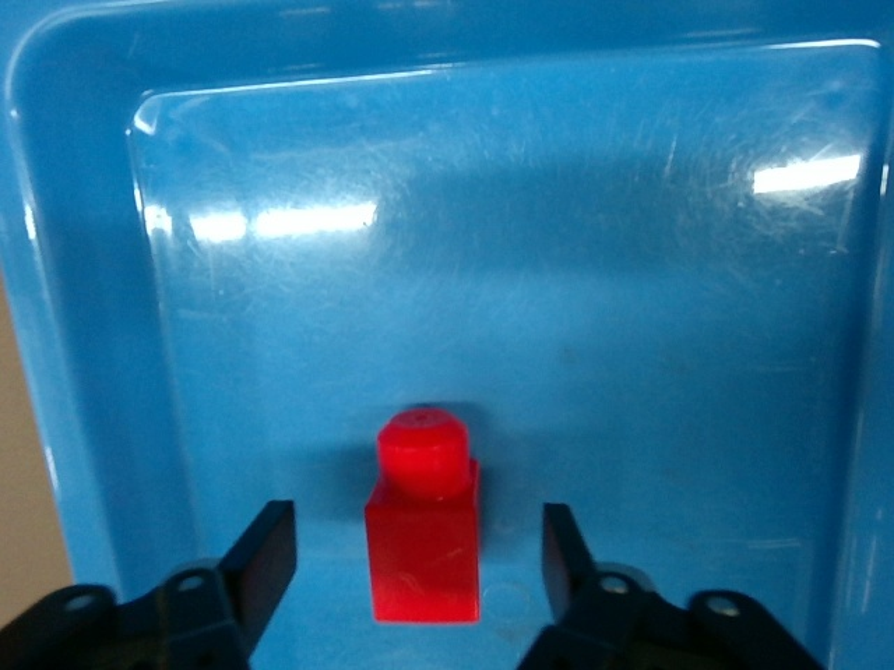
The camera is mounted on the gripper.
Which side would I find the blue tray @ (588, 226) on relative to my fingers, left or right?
Right
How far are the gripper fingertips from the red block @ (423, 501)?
2.5cm
